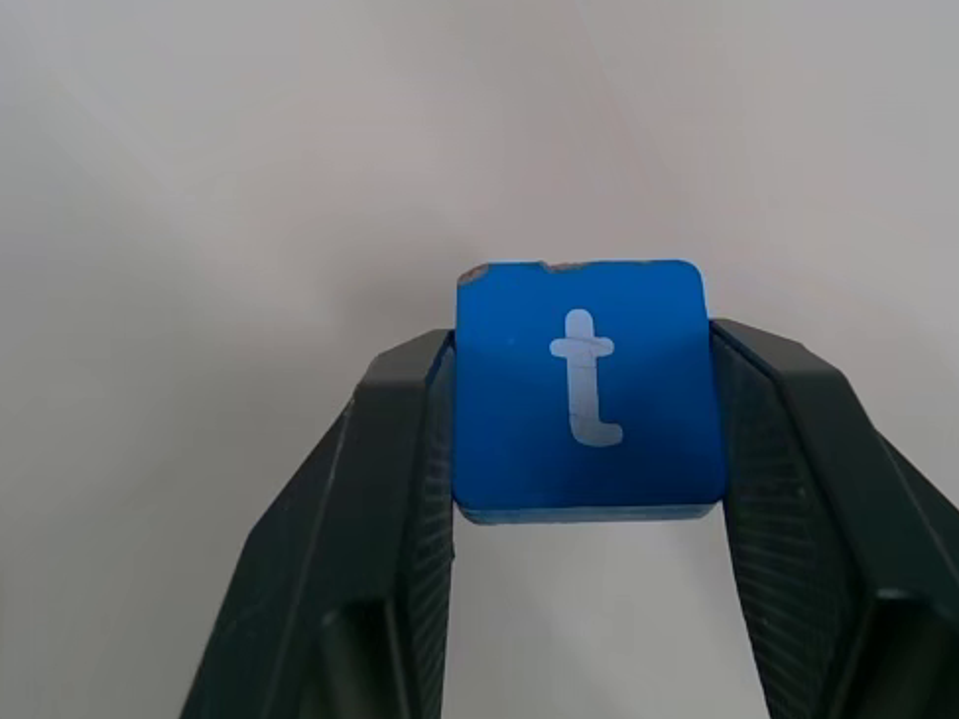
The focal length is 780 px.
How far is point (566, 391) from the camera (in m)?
0.091
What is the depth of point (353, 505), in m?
0.064
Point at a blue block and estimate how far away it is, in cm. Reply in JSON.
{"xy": [583, 367], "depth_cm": 9.3}
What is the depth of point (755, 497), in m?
0.077
